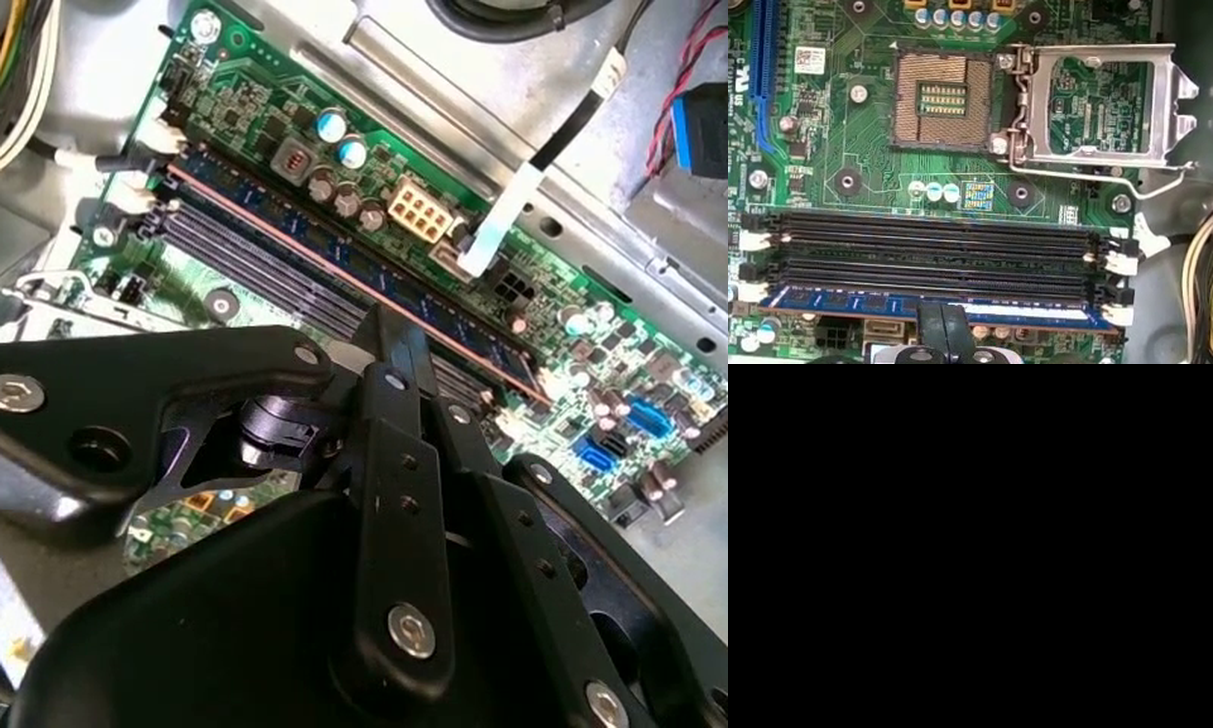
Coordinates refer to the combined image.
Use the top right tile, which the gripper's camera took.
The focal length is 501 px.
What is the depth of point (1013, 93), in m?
0.21
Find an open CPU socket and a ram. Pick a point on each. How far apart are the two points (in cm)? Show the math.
Open CPU socket: pixel (943, 97), depth ~ 21.3 cm
Ram: pixel (890, 303), depth ~ 20.0 cm
Offset in the image plane ~ 8.7 cm
Depth offset = 21.3 - 20.0 = 1.3 cm
Straight-line distance = sqrt(offset in the image plane**2 + depth offset**2) = sqrt(8.7**2 + 1.3**2) = 8.8 cm
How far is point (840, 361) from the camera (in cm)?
11.2
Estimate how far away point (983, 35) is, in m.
0.21
